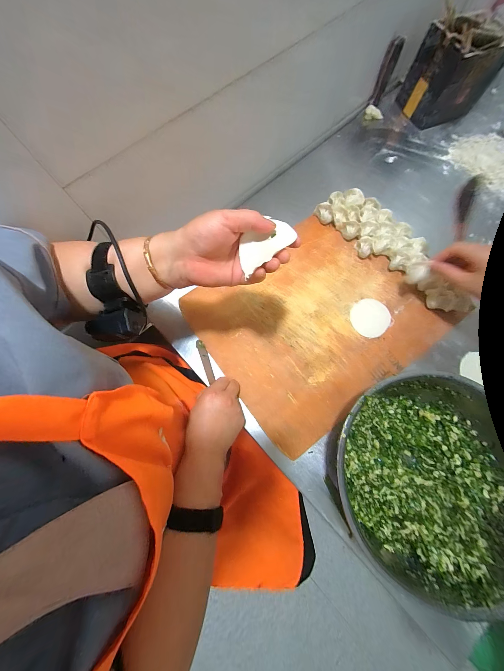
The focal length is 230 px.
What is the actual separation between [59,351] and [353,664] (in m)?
1.373

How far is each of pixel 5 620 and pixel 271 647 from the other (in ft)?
3.999

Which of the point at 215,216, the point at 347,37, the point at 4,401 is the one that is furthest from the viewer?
the point at 347,37

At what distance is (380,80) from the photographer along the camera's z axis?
0.573 m

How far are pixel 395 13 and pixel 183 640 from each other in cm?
103.3

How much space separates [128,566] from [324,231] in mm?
568

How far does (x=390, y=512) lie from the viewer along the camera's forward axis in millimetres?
358

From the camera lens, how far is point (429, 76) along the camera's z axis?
1.742 feet

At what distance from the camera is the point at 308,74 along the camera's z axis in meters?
0.430

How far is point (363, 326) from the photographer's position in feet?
1.475

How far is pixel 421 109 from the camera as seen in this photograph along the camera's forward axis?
566 millimetres

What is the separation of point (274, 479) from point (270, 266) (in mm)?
540

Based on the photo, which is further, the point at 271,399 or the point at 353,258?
the point at 353,258

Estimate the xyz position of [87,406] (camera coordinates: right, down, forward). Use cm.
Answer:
(-12.3, 5.3, 17.5)

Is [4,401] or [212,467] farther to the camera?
[212,467]

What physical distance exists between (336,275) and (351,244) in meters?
0.080

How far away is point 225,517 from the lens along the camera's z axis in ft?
1.557

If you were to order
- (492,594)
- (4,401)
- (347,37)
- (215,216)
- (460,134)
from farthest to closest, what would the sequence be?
(460,134) > (347,37) > (492,594) > (215,216) > (4,401)

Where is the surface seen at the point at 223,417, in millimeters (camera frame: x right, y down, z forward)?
(-42, 120, 343)

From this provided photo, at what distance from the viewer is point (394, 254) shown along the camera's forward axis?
466mm

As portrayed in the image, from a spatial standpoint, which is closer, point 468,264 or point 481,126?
point 468,264

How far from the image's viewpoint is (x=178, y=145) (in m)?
0.348

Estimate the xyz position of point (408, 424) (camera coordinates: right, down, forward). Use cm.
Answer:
(25.6, 14.6, 38.4)
